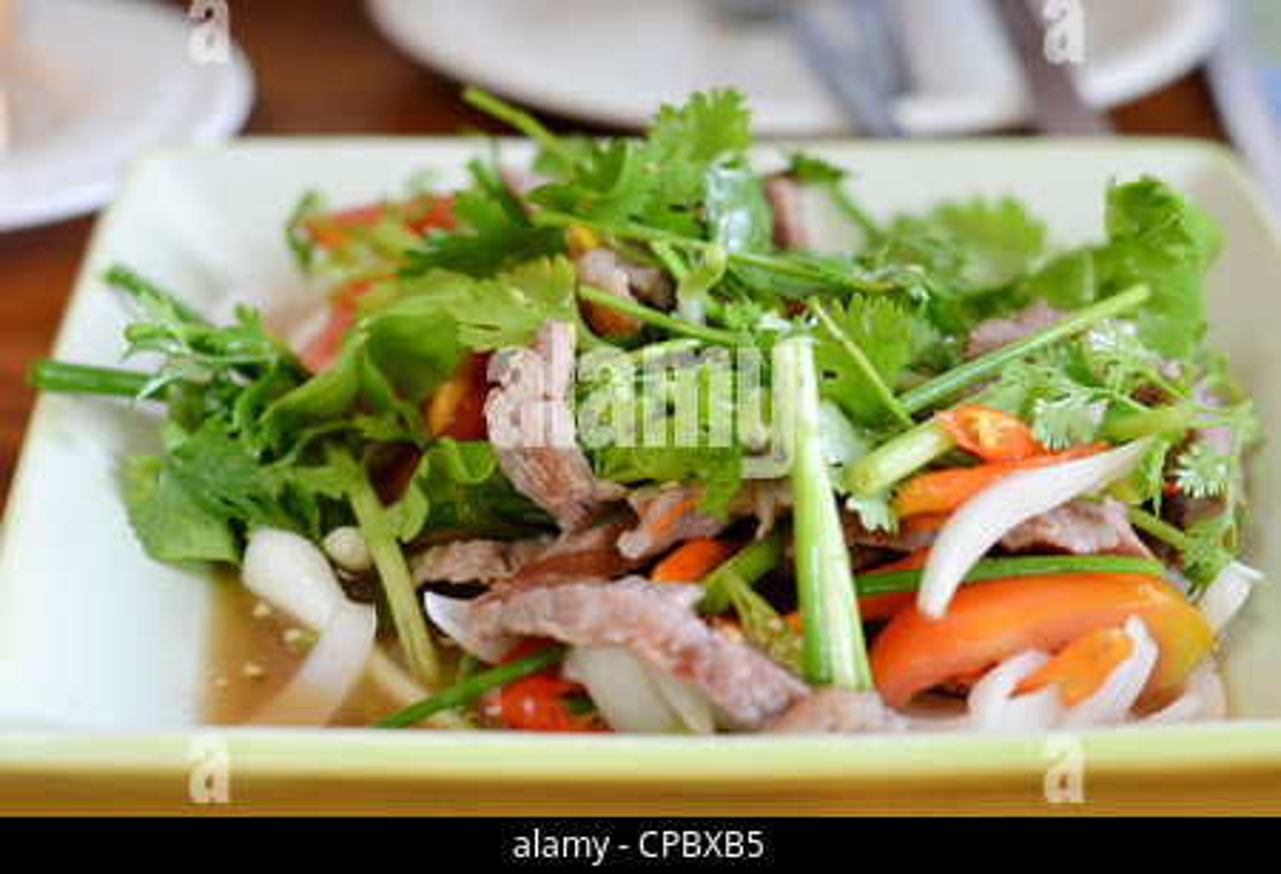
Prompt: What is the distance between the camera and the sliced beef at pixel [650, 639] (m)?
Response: It's 0.334 m away.

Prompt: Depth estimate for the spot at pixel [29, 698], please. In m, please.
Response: Depth: 0.339 m.

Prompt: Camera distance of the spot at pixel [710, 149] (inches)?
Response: It's roughly 16.5 in from the lens.

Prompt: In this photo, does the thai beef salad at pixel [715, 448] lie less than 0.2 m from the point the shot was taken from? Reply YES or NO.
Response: NO.

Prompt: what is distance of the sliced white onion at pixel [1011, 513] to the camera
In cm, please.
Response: 35.0 cm or so.

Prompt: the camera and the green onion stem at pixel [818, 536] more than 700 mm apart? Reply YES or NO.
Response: NO.

